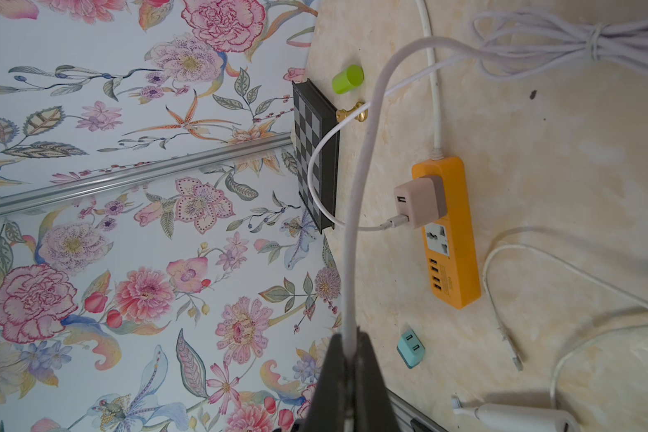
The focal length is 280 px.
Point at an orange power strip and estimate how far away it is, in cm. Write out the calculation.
Location: (450, 250)
Endpoints: (423, 237), (472, 230)
Size in the image = √((472 - 423)² + (237 - 230)²) = 49 px
Physical size ≈ 5.5 cm
Distance from the camera = focal length · physical size / size in the image = 280 · 5.5 / 49 = 31.4 cm
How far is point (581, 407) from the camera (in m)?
0.246
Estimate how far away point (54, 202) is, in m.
0.693
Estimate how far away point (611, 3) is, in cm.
16.3
